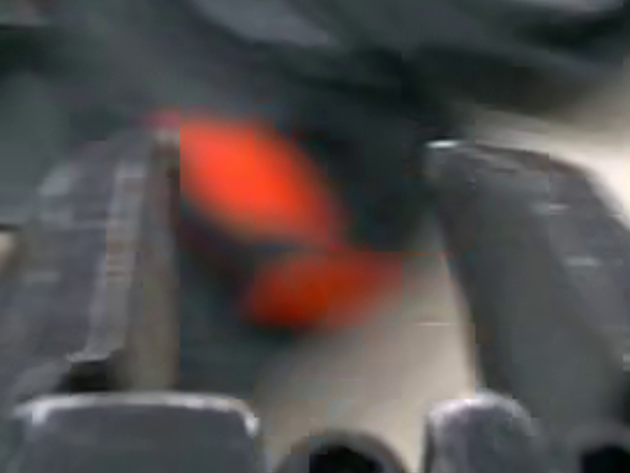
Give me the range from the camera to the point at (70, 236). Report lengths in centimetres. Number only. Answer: 7.3
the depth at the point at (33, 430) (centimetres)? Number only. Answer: 6.1
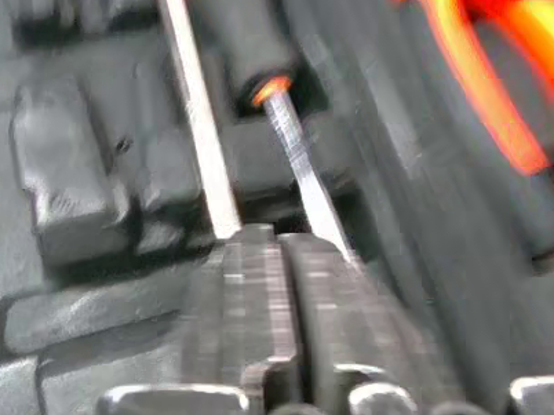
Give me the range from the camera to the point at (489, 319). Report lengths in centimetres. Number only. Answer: 12.0
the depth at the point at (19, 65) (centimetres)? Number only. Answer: 15.2
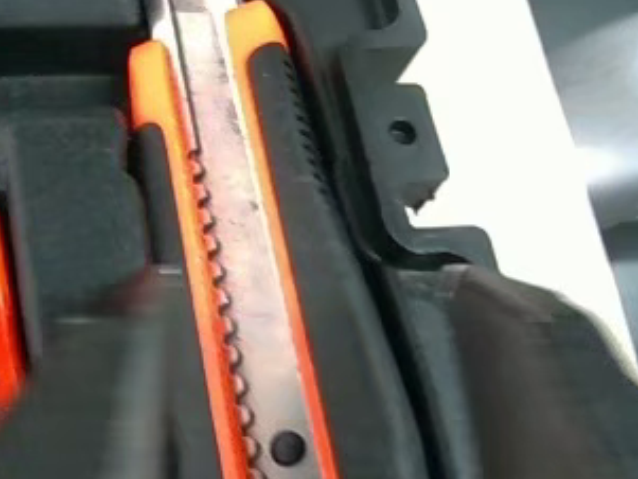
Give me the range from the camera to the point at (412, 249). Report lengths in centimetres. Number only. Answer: 13.1
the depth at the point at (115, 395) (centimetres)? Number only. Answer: 7.9
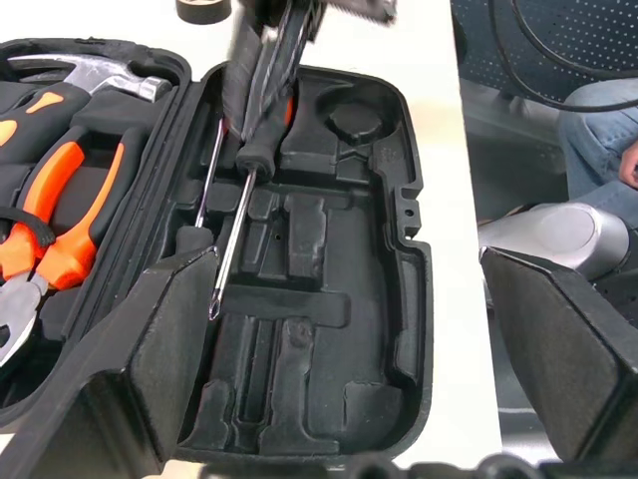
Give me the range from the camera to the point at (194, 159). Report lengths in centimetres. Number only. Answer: 22.5
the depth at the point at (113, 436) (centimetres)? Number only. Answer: 6.0
